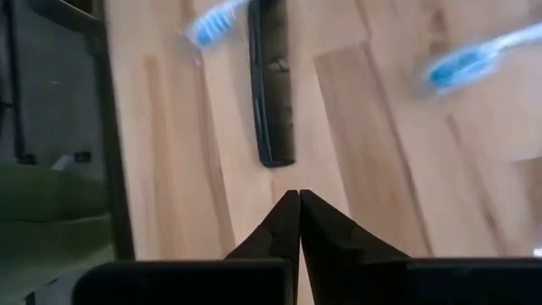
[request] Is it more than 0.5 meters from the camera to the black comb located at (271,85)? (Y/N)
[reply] N
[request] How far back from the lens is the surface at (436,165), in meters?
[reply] The z-distance from the camera to the surface at (436,165) is 0.172 meters.
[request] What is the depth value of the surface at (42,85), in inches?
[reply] Measured from the camera, the surface at (42,85) is 49.1 inches away.
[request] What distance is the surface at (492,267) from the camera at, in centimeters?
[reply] The surface at (492,267) lies at roughly 3.5 centimeters from the camera.
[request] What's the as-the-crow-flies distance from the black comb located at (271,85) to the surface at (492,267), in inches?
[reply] From the black comb located at (271,85) to the surface at (492,267) it is 7.0 inches.
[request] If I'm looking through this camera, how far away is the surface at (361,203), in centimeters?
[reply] The surface at (361,203) is at a depth of 18.3 centimeters.
